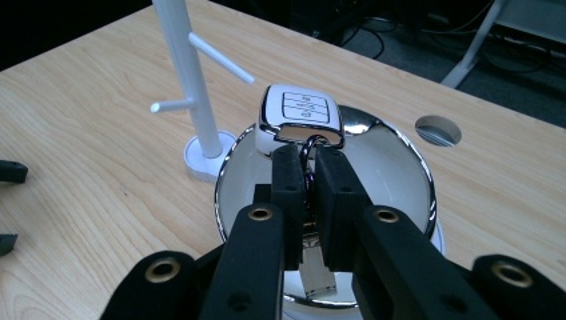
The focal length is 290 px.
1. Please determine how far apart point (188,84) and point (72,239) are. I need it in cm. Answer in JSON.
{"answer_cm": 17.5}
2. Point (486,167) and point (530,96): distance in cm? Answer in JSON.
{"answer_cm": 142.6}
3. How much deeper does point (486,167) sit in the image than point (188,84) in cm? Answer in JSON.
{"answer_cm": 6.7}
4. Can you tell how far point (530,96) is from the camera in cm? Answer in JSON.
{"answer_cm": 132.6}
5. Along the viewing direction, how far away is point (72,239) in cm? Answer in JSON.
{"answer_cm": 25.6}
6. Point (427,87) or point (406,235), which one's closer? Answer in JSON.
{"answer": "point (406,235)"}
